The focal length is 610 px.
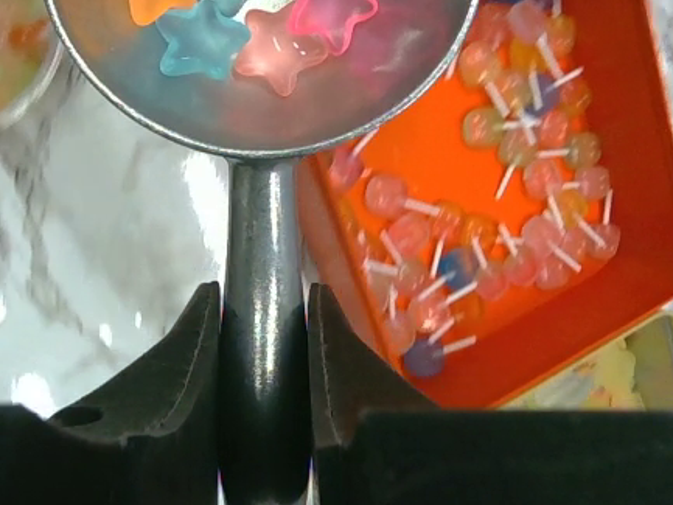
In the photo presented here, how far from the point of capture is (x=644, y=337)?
37.1 cm

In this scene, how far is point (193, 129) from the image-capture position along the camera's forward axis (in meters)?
0.112

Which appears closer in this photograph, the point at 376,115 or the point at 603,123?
the point at 376,115

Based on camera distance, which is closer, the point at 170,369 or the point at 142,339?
the point at 170,369

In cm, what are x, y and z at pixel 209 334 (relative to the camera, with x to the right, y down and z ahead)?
(-2.3, 1.5, 10.8)

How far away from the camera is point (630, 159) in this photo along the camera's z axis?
0.344 meters

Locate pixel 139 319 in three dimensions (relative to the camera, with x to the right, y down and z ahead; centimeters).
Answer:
(-9.3, 3.1, 28.4)

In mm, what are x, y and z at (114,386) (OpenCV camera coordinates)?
(-31, 19, 85)

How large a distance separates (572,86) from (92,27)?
0.296m

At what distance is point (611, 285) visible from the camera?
0.354 m

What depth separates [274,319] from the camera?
11.4 cm

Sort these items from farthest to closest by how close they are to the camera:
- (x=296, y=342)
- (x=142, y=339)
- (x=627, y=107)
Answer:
1. (x=627, y=107)
2. (x=142, y=339)
3. (x=296, y=342)

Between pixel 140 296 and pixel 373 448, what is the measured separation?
0.872 ft

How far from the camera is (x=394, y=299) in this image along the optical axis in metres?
0.320

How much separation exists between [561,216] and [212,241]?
199 mm

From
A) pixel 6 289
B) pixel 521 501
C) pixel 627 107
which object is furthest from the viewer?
pixel 627 107

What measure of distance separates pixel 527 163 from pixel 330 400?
290 millimetres

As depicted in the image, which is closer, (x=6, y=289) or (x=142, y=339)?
(x=6, y=289)

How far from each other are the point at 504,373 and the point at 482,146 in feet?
0.390

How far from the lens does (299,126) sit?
4.56 inches

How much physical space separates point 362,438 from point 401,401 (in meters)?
0.048

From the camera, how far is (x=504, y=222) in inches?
13.68

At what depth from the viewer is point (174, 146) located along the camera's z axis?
0.276 meters
